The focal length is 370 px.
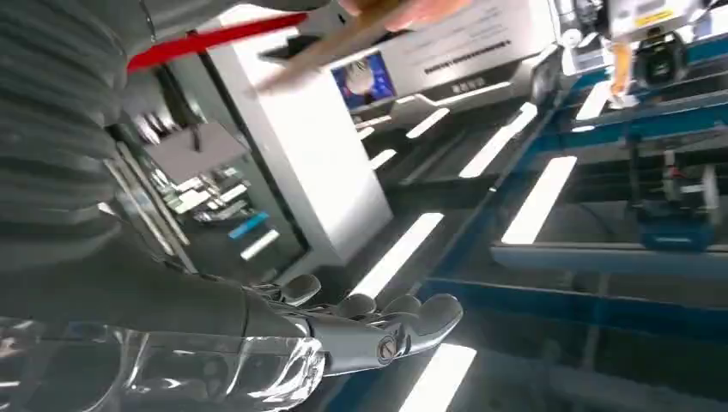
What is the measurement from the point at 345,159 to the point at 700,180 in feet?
8.389

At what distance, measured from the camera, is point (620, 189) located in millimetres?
2679

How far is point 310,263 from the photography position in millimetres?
3647

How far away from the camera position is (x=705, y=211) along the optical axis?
164.3 cm

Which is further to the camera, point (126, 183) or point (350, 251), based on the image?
point (350, 251)

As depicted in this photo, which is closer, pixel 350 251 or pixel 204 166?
pixel 204 166

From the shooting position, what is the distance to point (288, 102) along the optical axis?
3.135m

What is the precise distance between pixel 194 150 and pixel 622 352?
6.865 ft

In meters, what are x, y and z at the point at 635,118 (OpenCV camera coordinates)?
(2.320, -0.772, 3.150)

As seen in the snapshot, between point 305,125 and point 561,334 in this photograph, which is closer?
point 561,334

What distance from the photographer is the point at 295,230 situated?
3.681m

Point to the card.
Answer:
(340,41)

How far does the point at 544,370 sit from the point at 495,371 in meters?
0.236

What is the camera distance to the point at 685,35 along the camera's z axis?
1423mm

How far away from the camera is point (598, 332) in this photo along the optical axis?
1871mm

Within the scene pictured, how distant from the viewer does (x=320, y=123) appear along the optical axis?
10.979 feet

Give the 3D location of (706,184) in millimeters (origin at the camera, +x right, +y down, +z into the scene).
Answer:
(1481, -103, 1592)

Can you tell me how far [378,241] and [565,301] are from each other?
1857 millimetres
